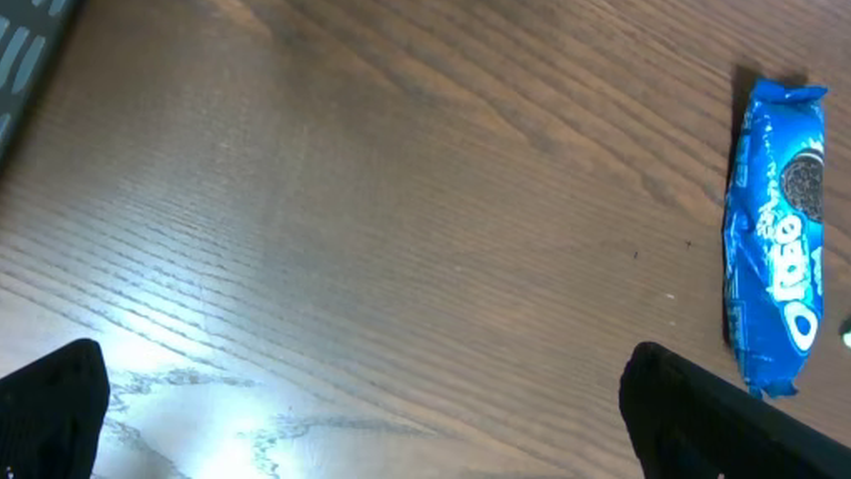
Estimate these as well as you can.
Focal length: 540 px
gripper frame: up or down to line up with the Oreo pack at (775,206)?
You'd move down.

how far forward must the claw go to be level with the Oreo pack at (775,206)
Close to 21.9 centimetres.

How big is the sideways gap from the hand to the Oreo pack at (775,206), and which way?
That's 25.5 centimetres right.

